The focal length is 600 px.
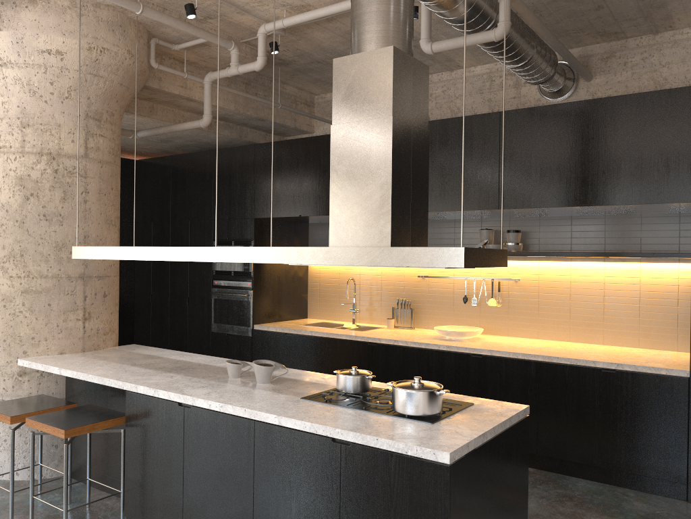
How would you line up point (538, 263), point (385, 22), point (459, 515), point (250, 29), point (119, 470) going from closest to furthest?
point (459, 515)
point (385, 22)
point (119, 470)
point (250, 29)
point (538, 263)

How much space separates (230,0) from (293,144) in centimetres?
192

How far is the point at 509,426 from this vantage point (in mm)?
2993

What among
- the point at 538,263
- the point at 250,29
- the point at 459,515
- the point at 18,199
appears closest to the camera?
the point at 459,515

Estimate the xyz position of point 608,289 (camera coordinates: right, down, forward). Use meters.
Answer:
(2.46, 0.28, 5.61)

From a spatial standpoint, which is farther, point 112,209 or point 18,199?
point 112,209

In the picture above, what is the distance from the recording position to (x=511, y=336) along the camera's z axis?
20.1 ft

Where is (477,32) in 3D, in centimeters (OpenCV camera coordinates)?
(88, -151, 399)

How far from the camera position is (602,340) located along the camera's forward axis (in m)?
5.63

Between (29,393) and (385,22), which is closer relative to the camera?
(385,22)

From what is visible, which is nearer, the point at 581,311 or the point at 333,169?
the point at 333,169

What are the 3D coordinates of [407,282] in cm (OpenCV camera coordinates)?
(71, 27, 684)

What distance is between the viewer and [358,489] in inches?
106

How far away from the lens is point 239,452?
3120 mm

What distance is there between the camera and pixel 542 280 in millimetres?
5960

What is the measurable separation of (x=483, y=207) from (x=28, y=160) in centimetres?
371

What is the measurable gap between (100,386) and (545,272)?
4.17m

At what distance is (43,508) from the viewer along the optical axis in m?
4.08

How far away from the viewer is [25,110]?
457 centimetres

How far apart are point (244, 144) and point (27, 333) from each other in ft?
12.7

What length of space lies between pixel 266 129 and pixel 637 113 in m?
4.35

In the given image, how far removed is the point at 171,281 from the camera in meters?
7.68

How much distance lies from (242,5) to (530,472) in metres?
4.50
